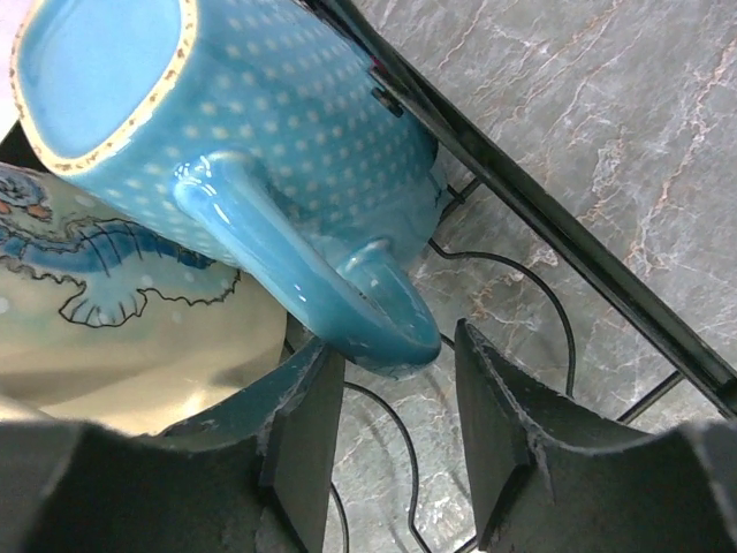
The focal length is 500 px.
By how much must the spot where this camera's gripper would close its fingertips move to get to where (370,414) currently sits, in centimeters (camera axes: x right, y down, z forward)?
(-0.8, 4.0, 5.9)

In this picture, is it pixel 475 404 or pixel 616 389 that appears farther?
pixel 616 389

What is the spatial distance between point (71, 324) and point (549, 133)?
0.172 meters

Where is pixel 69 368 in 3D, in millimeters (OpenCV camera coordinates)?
(-81, 25, 141)

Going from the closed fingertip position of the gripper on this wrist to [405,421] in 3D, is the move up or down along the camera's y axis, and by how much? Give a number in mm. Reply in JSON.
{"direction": "down", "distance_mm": 41}

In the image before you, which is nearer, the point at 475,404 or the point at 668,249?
the point at 475,404

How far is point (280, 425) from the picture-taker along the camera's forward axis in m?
0.076

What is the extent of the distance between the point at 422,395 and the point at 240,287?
0.082 meters

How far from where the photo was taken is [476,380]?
100 millimetres

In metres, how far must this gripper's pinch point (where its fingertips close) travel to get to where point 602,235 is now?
0.086

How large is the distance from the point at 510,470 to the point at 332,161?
77 mm

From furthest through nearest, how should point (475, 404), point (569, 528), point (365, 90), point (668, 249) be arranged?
1. point (668, 249)
2. point (365, 90)
3. point (475, 404)
4. point (569, 528)

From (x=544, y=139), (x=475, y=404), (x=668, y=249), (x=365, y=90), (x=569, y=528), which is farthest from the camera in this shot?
(x=544, y=139)

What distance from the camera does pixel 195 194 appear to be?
0.101 m

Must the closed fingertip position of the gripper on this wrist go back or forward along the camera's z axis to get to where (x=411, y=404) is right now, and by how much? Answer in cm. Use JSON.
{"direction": "forward", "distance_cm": 5.2}

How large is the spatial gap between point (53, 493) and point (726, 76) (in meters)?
0.210

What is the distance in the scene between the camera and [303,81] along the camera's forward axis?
10.5 centimetres

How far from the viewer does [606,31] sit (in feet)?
0.599

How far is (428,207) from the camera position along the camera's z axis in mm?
149

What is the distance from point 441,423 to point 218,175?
5.32 inches

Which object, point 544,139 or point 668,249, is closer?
point 668,249

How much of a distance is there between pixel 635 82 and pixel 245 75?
0.149 m

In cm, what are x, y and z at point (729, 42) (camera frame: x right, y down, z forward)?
(12.5, -8.1, 16.3)

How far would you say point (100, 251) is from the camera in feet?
0.487

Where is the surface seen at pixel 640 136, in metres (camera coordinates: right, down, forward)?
(0.099, -0.051, 0.173)

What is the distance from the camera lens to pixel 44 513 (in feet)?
0.106

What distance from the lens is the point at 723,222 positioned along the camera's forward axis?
158 millimetres
